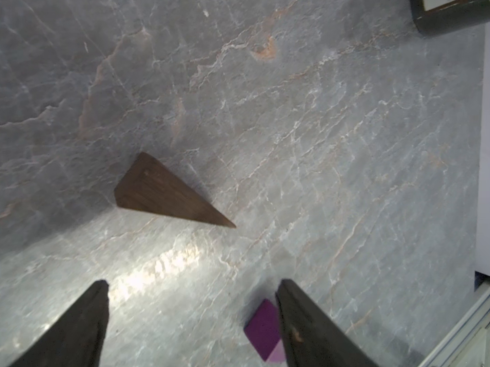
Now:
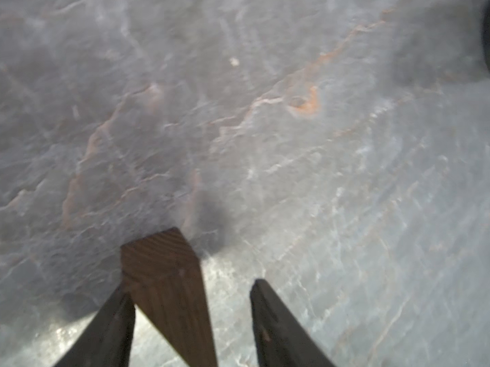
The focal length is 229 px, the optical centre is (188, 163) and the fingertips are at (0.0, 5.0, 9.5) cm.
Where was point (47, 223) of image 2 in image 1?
[68, 133]
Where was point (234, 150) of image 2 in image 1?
[209, 84]
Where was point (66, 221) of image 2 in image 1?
[82, 133]
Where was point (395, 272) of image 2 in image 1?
[347, 196]
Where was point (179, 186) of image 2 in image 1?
[167, 110]
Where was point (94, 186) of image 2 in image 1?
[102, 106]
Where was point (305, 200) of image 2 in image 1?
[268, 130]
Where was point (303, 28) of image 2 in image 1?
out of view
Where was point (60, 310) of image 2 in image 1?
[80, 203]
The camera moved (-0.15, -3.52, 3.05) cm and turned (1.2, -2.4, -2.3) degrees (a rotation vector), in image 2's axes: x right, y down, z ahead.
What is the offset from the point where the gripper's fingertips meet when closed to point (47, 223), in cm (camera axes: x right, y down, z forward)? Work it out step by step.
Match in image 1: (68, 133)
Lens distortion: small
Corrected for the turn = (68, 133) rotated by (-1.2, 2.4, 2.3) degrees = (81, 134)
Parallax in y = 134 - 223 = -89 px
Pixels from centre = 134 - 163 = -29 px
Depth = (focal length * move down - pixels from centre * move ahead) / parallax = (229 * (-3.52) - (-29) * 3.05) / (-89) = (-806.08 - (-88.45)) / (-89) = -717.63 / (-89) = 8.1 cm
Right of the camera = (x - centre x) * depth / focal length = (47 - 188) * 8.1 / 229 = -5.0 cm
Down from the camera = (y - centre y) * depth / focal length = (223 - 163) * 8.1 / 229 = 2.1 cm
Offset = (right, down, depth) - fingertips = (-5.0, 2.1, 8.1) - (0.0, 5.0, 9.5) = (-5.0, -2.9, -1.4) cm
Would the fingertips close on that exact spot? no
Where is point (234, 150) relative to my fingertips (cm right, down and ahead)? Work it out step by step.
Match in image 1: (209, 84)
Lens distortion: small, but non-square pixels can throw off triangulation
Depth: about 10.7 cm
Right of the camera = (x - centre x) * depth / focal length = (234 - 188) * 10.7 / 229 = 2.1 cm
Down from the camera = (y - centre y) * depth / focal length = (150 - 163) * 10.7 / 229 = -0.6 cm
Offset = (right, down, depth) - fingertips = (2.1, -0.6, 10.7) - (0.0, 5.0, 9.5) = (2.1, -5.6, 1.2) cm
Would the fingertips close on that exact spot? no
